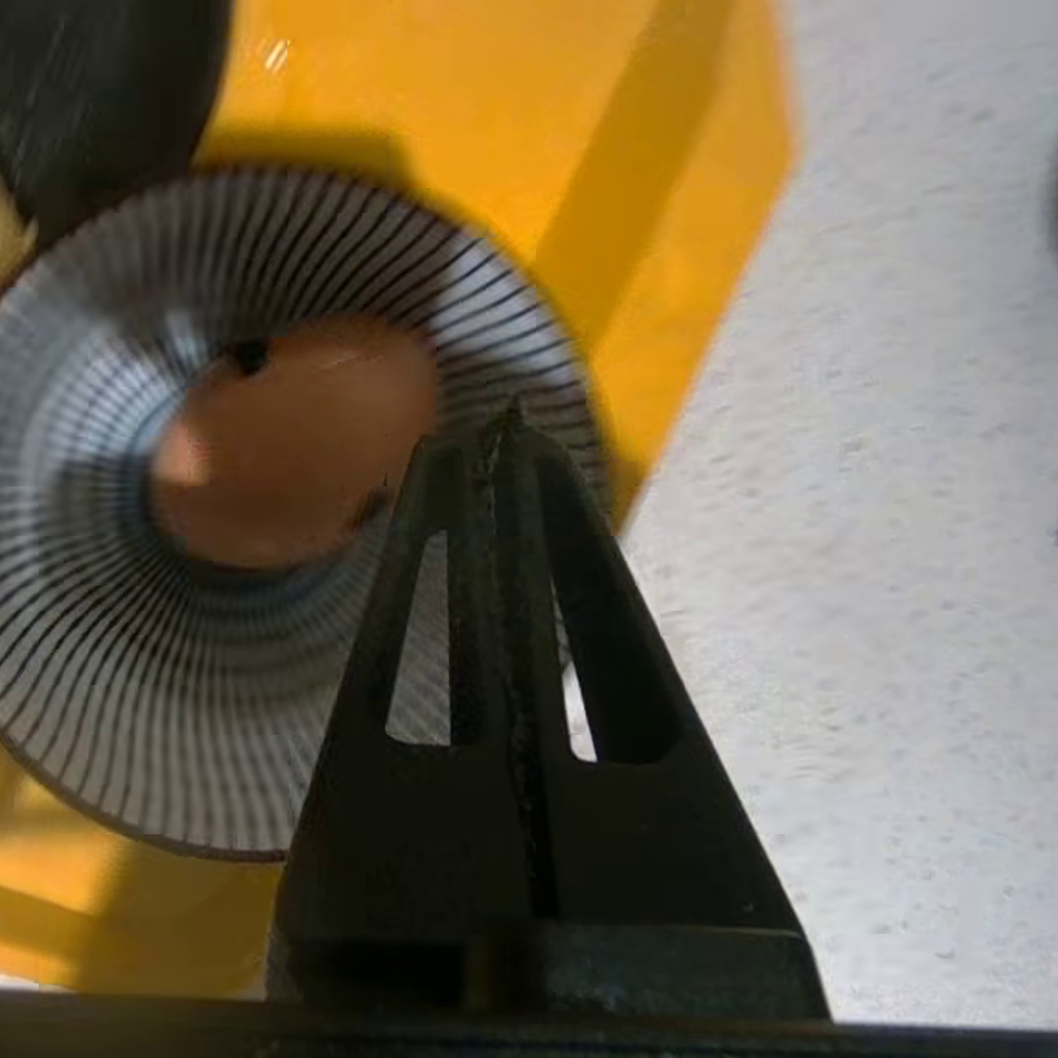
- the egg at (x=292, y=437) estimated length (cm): 6
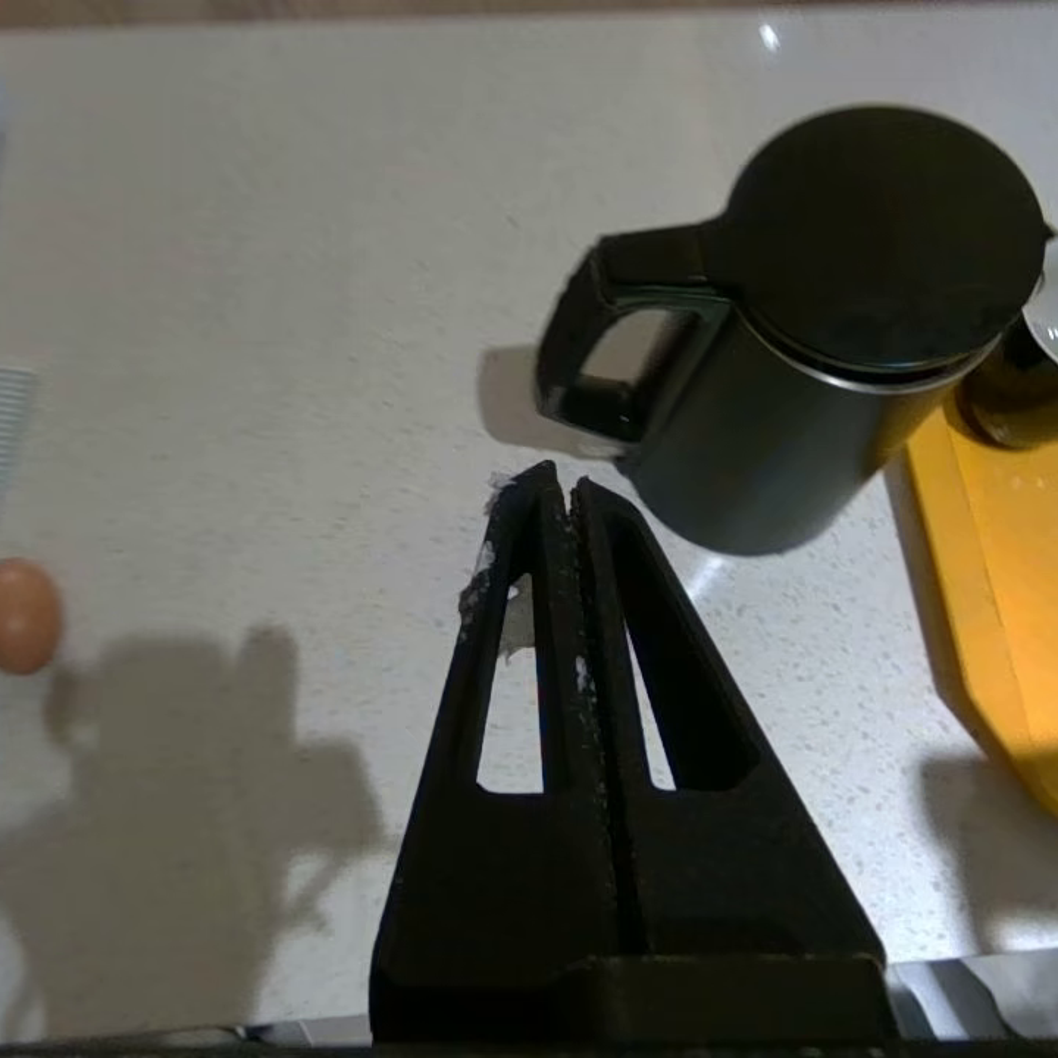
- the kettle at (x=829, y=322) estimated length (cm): 23
